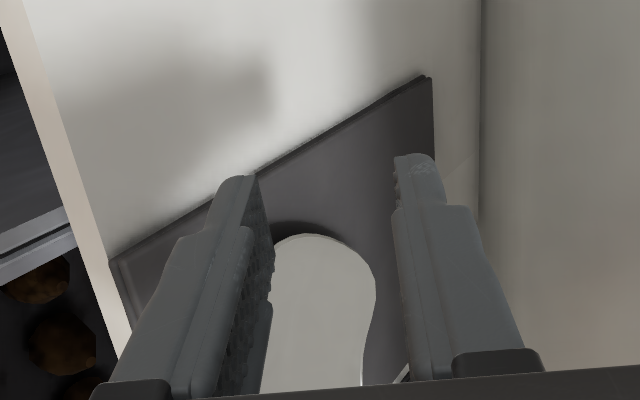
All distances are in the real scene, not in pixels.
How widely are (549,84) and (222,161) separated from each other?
0.283 metres

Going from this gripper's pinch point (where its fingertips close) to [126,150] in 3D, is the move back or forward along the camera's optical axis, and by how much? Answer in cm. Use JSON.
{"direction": "forward", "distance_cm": 3.3}

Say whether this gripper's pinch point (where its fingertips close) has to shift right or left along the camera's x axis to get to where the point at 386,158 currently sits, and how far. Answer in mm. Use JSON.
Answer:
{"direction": "right", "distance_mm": 35}

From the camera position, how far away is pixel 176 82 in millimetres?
198

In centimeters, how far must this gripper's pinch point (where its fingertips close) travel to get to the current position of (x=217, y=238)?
4.3

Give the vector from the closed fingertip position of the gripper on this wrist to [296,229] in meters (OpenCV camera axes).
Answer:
(-0.014, 0.012, 0.103)

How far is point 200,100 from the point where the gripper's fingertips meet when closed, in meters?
0.084

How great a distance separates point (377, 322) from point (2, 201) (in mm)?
222

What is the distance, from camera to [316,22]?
0.838 feet

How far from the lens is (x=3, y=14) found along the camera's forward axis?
16.1cm

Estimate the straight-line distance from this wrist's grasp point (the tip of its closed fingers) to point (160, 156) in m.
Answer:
0.078

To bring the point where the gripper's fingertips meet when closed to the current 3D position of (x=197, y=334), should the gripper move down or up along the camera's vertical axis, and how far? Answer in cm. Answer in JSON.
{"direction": "down", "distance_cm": 2.1}

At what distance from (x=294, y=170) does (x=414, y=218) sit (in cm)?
13.7

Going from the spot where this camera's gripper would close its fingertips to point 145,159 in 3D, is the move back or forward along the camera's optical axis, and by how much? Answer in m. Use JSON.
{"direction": "forward", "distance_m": 0.040}

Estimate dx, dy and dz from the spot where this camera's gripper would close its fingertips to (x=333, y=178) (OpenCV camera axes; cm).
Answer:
(0.4, -1.3, 12.0)

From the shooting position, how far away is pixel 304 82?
0.256 m

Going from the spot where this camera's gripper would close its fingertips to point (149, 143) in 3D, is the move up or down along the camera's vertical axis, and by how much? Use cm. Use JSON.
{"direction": "up", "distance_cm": 2.3}

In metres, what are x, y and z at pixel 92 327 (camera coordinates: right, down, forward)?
(-0.235, 0.132, 0.560)

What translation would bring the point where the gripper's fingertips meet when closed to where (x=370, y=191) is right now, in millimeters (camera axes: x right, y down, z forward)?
(25, -7, 152)

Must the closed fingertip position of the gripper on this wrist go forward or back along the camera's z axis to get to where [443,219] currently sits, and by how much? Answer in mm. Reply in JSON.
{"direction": "back", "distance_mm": 41}
